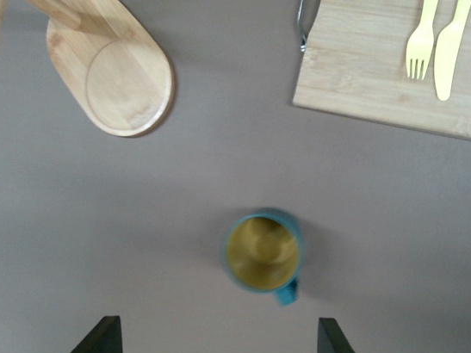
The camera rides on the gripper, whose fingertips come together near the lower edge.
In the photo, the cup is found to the right of the gripper.
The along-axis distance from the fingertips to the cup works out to 269 mm.
